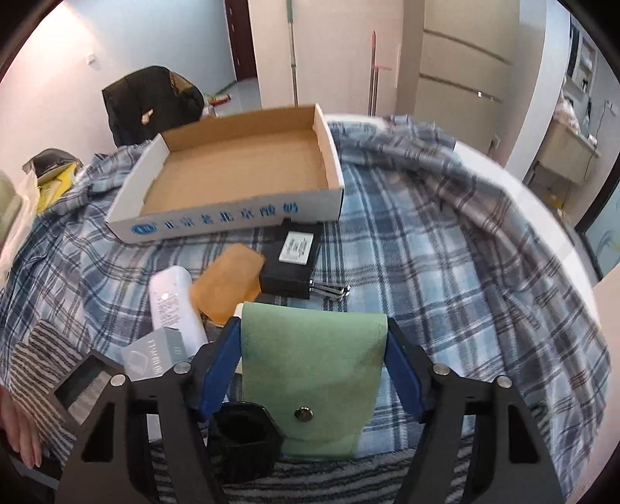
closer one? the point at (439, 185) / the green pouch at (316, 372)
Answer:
the green pouch at (316, 372)
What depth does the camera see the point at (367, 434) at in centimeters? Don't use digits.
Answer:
twelve centimetres
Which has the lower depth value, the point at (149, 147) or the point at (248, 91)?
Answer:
the point at (149, 147)
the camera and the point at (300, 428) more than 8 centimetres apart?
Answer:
yes
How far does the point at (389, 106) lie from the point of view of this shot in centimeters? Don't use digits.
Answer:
one hundred thirty-two centimetres
